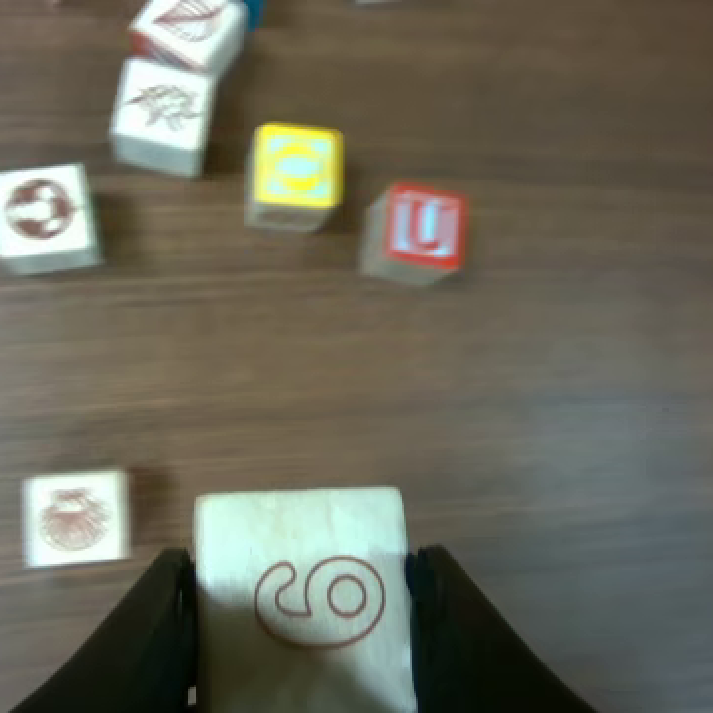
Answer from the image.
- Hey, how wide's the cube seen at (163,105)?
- 0.033 metres
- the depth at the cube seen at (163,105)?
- 0.227 metres
